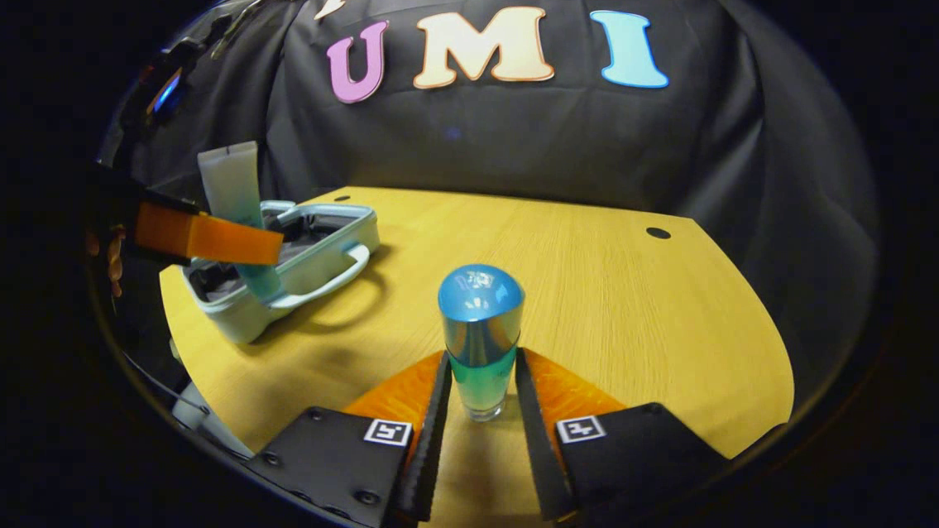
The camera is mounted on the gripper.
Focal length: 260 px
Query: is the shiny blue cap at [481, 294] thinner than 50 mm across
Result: Yes
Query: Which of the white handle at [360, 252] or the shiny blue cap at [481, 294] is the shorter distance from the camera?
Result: Between the shiny blue cap at [481, 294] and the white handle at [360, 252], the nearer to the camera turns out to be the shiny blue cap.
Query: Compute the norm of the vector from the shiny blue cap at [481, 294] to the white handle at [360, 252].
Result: Straight-line distance, the shiny blue cap at [481, 294] to the white handle at [360, 252]: 30.3 cm.
